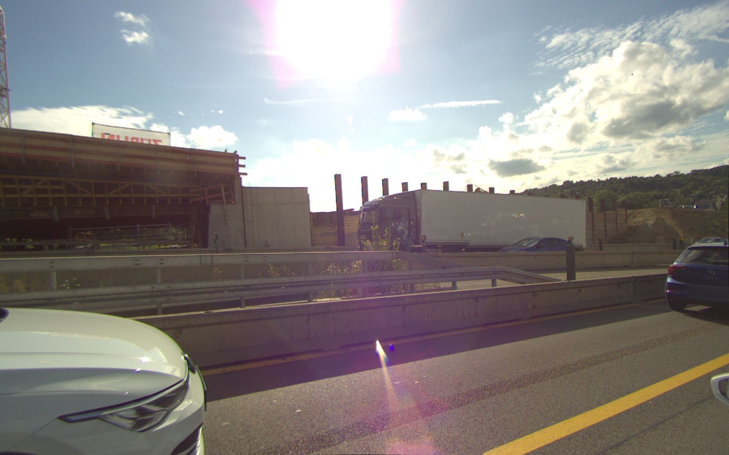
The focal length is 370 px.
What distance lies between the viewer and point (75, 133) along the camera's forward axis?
18170mm

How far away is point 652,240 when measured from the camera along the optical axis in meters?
44.2

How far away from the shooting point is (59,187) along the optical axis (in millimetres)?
21518

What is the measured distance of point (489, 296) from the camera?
658 centimetres

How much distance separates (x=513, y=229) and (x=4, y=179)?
29.4 m

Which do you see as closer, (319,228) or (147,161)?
(147,161)

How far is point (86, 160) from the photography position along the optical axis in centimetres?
1839

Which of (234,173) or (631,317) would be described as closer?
(631,317)

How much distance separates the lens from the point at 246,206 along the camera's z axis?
77.7 ft

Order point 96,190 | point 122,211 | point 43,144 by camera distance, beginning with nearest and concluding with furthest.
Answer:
point 43,144 < point 122,211 < point 96,190

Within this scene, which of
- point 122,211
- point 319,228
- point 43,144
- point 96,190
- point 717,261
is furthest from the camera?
point 319,228

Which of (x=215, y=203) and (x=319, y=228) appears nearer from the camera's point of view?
(x=215, y=203)

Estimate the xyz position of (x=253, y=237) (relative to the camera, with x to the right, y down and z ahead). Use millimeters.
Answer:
(-7269, 437, 23846)

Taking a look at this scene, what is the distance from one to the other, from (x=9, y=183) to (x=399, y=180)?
23.3m

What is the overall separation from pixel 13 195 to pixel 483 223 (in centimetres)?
2661

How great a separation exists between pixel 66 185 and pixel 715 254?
28.3 meters

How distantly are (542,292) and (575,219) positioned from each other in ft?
72.2

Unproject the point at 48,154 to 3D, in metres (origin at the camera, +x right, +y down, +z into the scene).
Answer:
(-14.96, -3.43, 17.52)

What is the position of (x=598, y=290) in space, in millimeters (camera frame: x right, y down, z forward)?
(5086, 1275, 8238)

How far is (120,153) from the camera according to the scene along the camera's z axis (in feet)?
62.8

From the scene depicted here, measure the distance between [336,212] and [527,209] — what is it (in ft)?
42.4

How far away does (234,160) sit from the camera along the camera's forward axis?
878 inches

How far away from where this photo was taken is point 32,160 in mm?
17925
